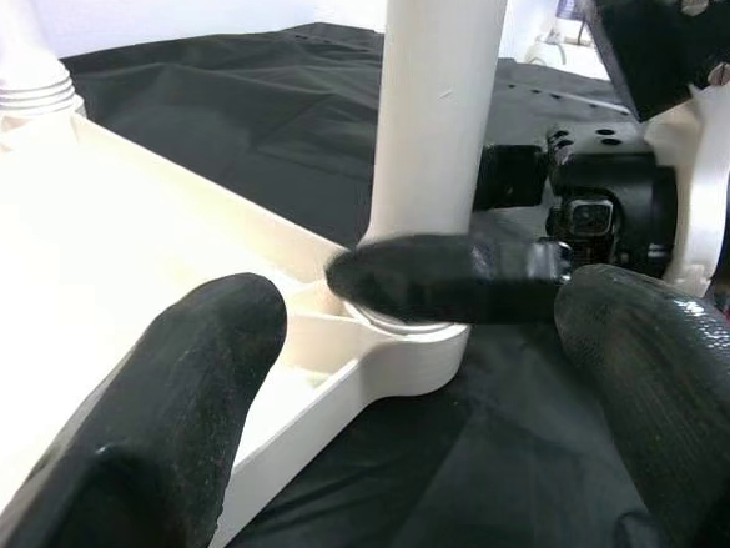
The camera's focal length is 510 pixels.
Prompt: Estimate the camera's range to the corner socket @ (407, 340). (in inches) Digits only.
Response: 6.4

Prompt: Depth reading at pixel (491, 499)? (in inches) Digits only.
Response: 6.4

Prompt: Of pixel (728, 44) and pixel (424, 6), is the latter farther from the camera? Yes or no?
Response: yes

